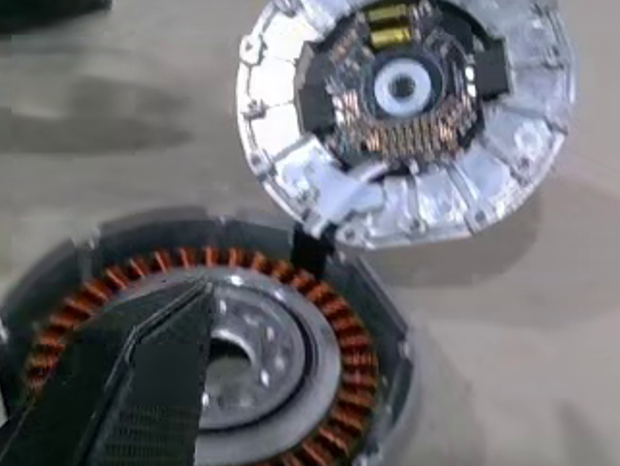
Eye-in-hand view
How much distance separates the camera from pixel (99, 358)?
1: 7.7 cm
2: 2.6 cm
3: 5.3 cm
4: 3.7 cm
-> 1: 7.7 cm
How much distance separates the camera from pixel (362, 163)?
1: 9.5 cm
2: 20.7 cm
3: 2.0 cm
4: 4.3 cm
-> 2: 20.7 cm
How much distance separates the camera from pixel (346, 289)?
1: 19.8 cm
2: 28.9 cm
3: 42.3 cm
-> 1: 19.8 cm
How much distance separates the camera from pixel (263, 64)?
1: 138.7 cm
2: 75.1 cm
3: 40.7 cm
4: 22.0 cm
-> 4: 22.0 cm
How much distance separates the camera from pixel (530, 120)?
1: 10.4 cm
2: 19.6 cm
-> 2: 19.6 cm
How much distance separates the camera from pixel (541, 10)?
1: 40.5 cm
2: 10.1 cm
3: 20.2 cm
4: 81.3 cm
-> 3: 20.2 cm
